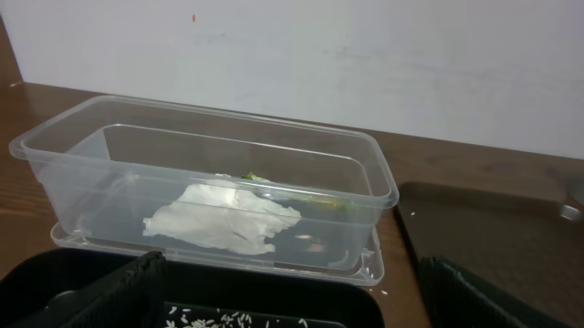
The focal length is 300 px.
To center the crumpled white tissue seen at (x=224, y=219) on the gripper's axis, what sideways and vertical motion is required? left by 2.4 inches, then down by 3.5 inches
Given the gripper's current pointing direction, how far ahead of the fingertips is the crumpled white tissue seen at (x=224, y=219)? 5.7 inches
